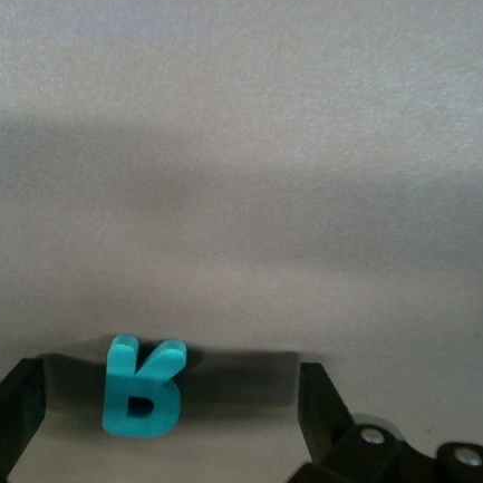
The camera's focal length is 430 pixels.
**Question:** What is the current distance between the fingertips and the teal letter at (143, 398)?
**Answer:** 1.9 centimetres.

